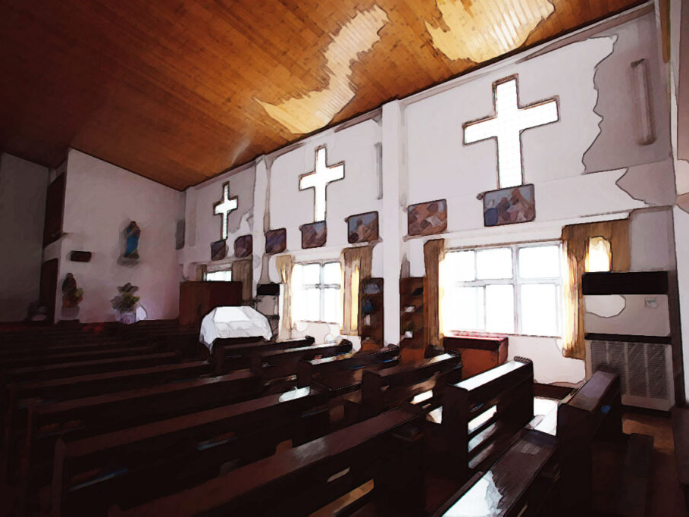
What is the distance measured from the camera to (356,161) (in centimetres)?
666

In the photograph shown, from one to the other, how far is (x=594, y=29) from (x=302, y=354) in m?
5.21

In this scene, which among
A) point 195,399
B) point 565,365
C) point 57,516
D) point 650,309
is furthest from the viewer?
point 565,365

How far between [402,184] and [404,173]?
206mm

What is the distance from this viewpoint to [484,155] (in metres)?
5.11

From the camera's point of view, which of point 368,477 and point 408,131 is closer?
point 368,477

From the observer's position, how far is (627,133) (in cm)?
404

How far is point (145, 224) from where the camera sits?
1071cm

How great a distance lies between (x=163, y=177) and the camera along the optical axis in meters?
10.5

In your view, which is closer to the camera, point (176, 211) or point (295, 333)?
point (295, 333)

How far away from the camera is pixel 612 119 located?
4.14m

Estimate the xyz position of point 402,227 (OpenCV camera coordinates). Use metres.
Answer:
(0.96, -0.51, 5.84)

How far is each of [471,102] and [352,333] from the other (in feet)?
13.8

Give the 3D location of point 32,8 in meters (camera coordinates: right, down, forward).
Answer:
(-4.40, -3.54, 5.31)

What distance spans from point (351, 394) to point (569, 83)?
181 inches

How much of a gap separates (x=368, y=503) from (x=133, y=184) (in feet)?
37.2

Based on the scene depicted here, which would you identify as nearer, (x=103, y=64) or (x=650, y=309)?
(x=650, y=309)

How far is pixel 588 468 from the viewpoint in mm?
1595

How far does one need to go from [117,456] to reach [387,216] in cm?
507

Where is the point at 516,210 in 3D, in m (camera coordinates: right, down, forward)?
(2.29, -0.64, 4.70)

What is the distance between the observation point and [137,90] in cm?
672

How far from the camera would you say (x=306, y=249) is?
734 centimetres

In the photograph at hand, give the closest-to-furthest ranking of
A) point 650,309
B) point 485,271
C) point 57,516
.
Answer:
point 57,516 → point 650,309 → point 485,271
